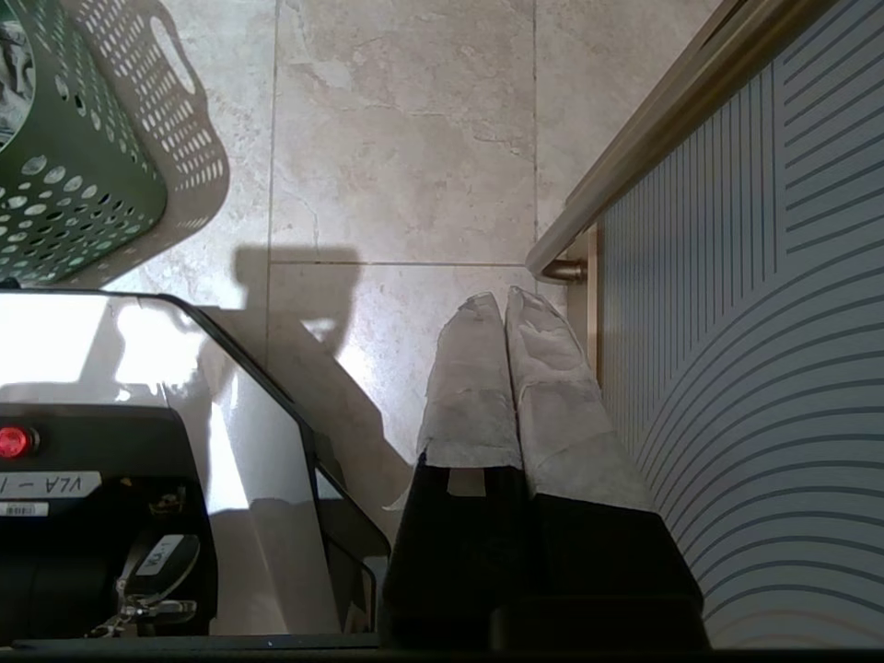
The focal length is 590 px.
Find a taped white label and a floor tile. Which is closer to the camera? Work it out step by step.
Taped white label: at (19, 509), depth ~ 46.8 cm
Floor tile: at (403, 84), depth ~ 74.4 cm
Comparison: 46.8 < 74.4
Closer to the camera: taped white label
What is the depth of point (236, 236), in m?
0.724
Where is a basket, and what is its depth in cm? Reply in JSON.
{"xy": [64, 196], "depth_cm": 52.3}
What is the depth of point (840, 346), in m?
0.259
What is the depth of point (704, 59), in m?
0.229
